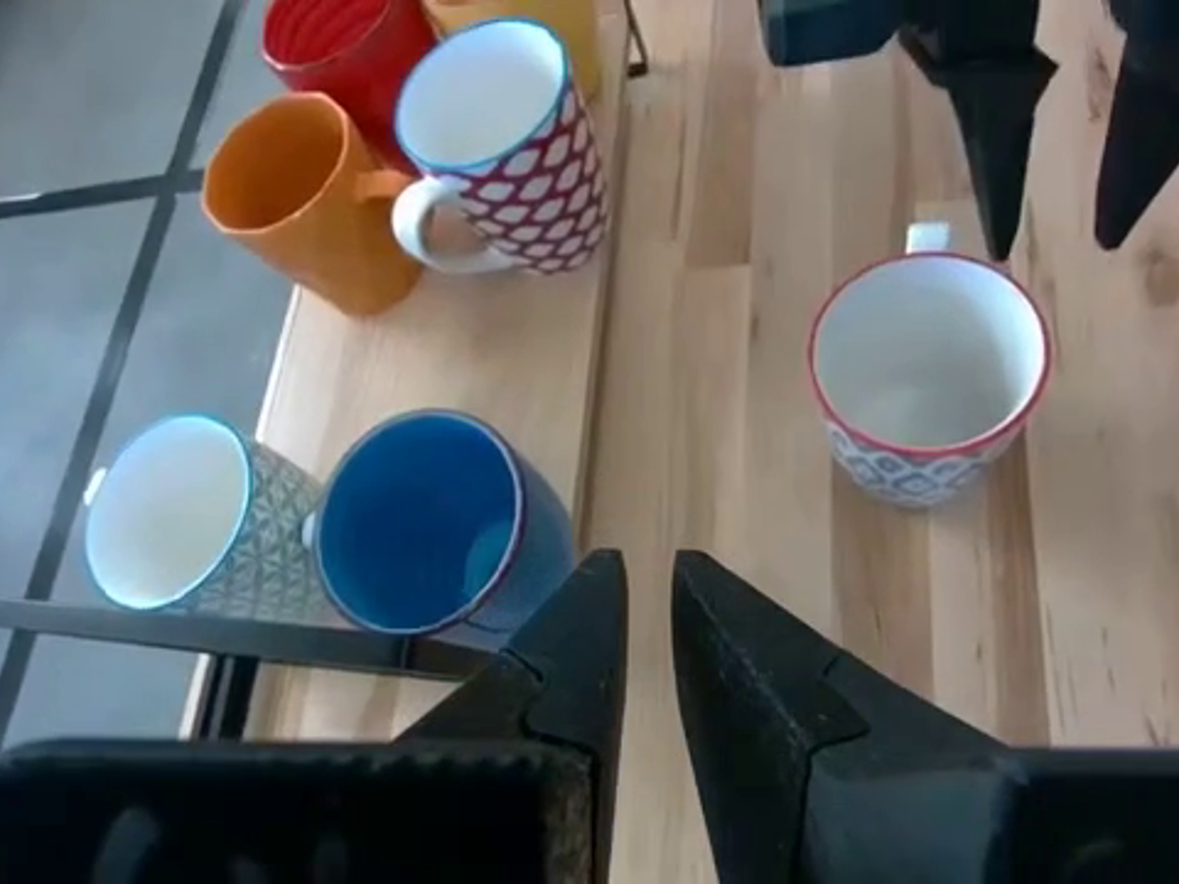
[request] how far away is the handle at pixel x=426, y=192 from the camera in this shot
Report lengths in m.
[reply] 0.355m
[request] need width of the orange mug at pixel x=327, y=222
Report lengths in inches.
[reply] 3.0in
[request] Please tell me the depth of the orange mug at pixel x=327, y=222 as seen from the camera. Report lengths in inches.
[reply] 15.2in
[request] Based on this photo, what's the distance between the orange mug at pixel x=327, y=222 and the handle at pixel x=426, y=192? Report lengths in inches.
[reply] 2.5in
